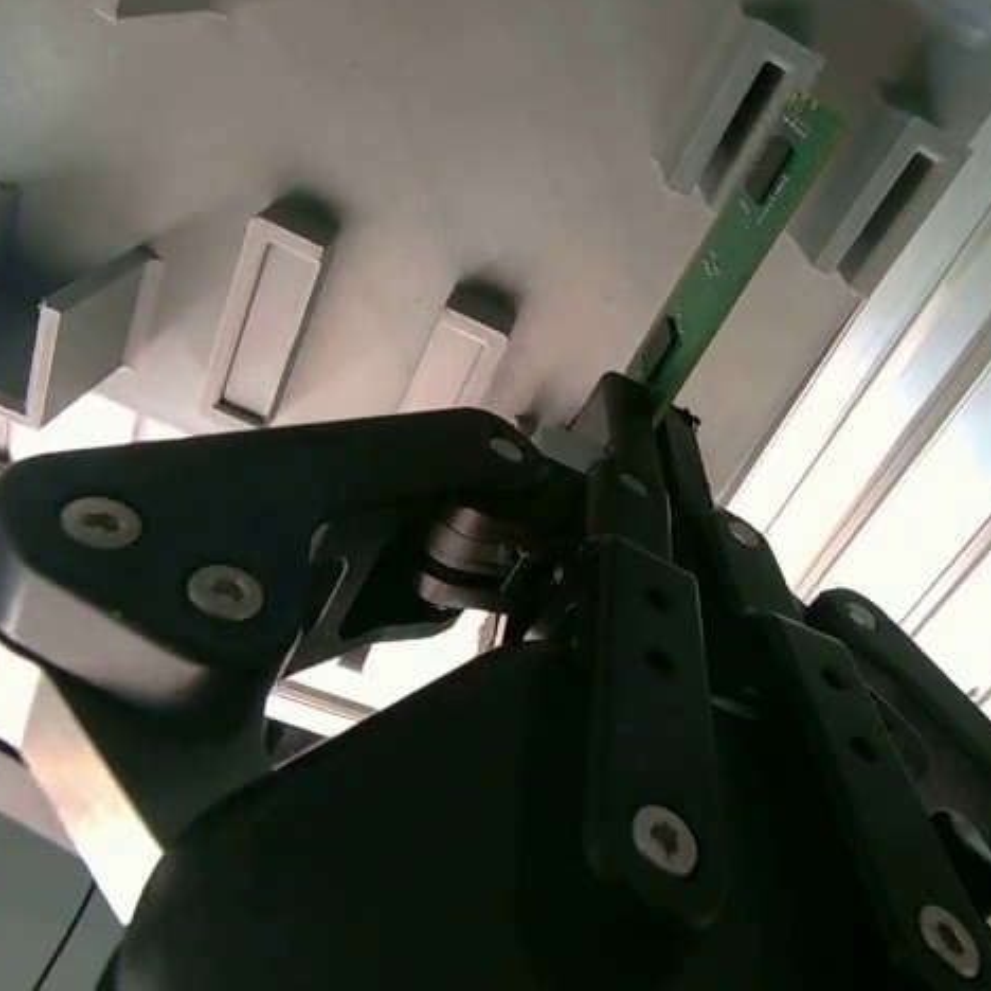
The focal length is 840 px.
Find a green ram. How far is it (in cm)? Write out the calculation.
Location: (737, 242)
Edges: (645, 384), (824, 108)
Size in the image = sqrt((824 - 645)^2 + (384 - 108)^2) = 329 px
Real size: about 5.6 cm
Distance = focal length * real size / size in the image = 840 * 5.6 / 329 = 14.3 cm
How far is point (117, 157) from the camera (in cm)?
19.5
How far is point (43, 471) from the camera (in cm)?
7.5
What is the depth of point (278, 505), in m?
0.086
